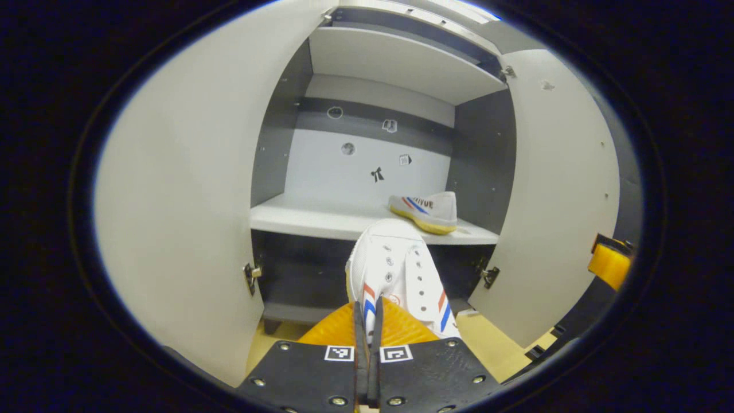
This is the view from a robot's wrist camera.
How far from the camera would you say the surface at 431,74 is? I need it in mm.
243 mm

